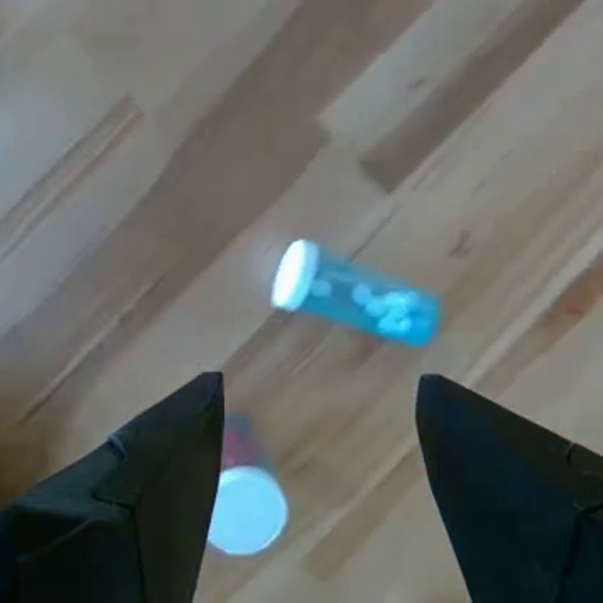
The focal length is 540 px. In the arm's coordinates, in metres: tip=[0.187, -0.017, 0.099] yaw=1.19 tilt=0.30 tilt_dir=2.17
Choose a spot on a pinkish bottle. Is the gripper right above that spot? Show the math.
Pinkish bottle: pixel (242, 501)
Where the gripper would land: (257, 323)
Gap right in the image ≈ -0.013 m
Gap up in the image ≈ -0.051 m
Image right, in the arm's axes = (cos(yaw), sin(yaw)) = (cos(1.19), sin(1.19)) = (0.372, 0.928)
Image up, in the arm's axes = (-sin(yaw), cos(yaw)) = (-0.928, 0.372)
Move = gap right × image right + gap up × image up = -0.013 × (0.372, 0.928) + (-0.051) × (-0.928, 0.372) = (0.042, -0.031) m
New position = tip + move = (0.187, -0.017) + (0.042, -0.031) = (0.229, -0.048) m
Length of the move = √(0.042² + (-0.031)²) = 0.052 m
Lined up (within 0.02 m)? 0.052 ≥ 0.02, so no
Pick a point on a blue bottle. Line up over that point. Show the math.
Blue bottle: pixel (357, 302)
Where the gripper would land: (257, 323)
Gap right in the image ≈ 0.039 m
Gap up in the image ≈ 0.009 m
Image right, in the arm's axes = (cos(yaw), sin(yaw)) = (cos(1.19), sin(1.19)) = (0.372, 0.928)
Image up, in the arm's axes = (-sin(yaw), cos(yaw)) = (-0.928, 0.372)
Move = gap right × image right + gap up × image up = 0.039 × (0.372, 0.928) + 0.009 × (-0.928, 0.372) = (0.006, 0.040) m
New position = tip + move = (0.187, -0.017) + (0.006, 0.040) = (0.193, 0.023) m
Length of the move = √(0.006² + 0.040²) = 0.040 m
Lined up before the move (within 0.02 m)? 0.040 ≥ 0.02, so no
